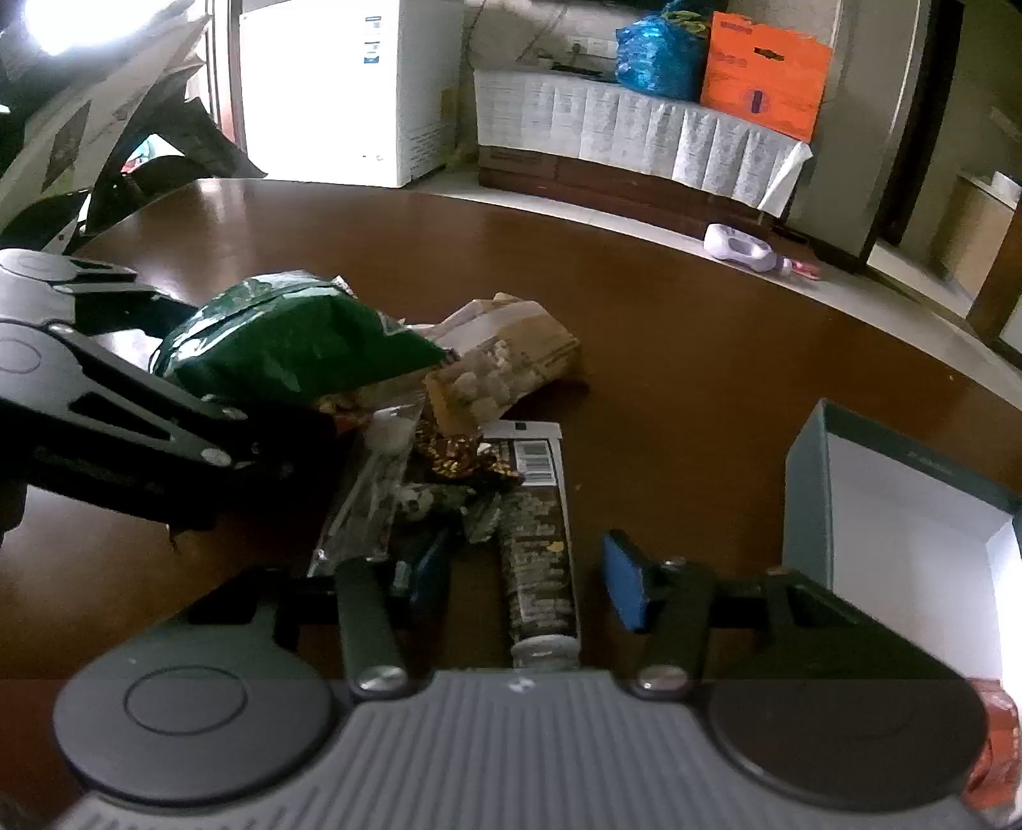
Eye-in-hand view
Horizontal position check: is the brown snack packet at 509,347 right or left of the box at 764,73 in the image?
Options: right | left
left

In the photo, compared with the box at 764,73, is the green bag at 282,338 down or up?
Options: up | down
down

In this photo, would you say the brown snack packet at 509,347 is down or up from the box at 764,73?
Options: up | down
down

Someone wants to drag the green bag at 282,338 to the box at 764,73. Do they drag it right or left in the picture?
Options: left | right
right

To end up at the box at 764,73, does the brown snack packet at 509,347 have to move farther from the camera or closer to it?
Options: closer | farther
farther

